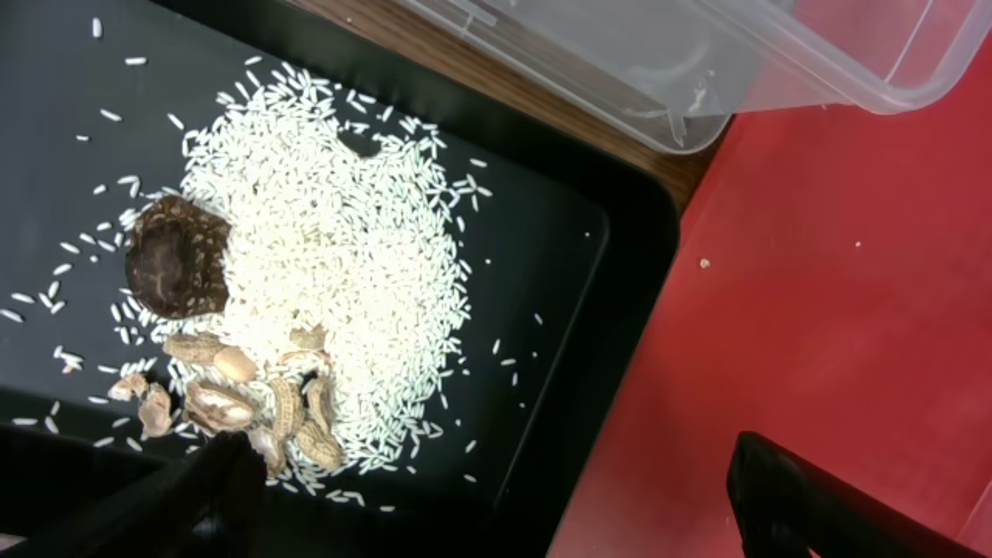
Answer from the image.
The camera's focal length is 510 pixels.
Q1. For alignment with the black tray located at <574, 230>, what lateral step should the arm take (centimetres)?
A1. right by 3.4 centimetres

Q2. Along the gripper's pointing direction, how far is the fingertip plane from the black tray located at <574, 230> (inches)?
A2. 5.4 inches

